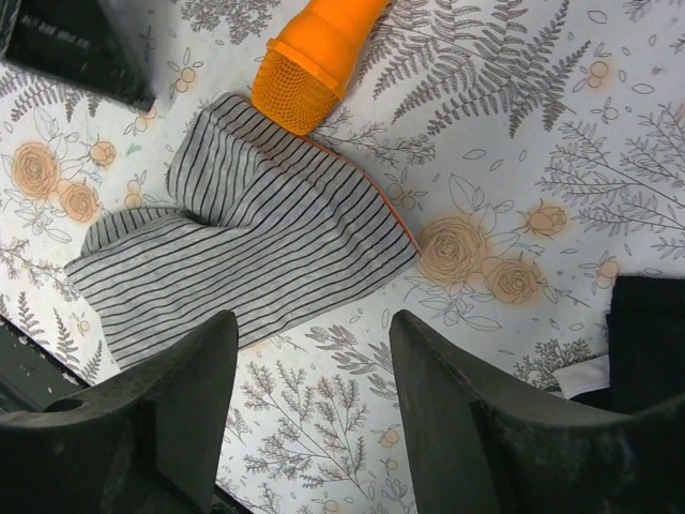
- Out of pixel (154, 454) and pixel (293, 62), which is closer in?
- pixel (154, 454)
- What's the depth to pixel (623, 301), in centimeters?
- roughly 26.7cm
- Roughly how far is pixel (599, 182) from pixel (154, 454) in the actual scene, in centimeters?
- roughly 26.8cm
- Estimate depth: pixel (130, 206). I need it in centimeters.
- roughly 30.9cm
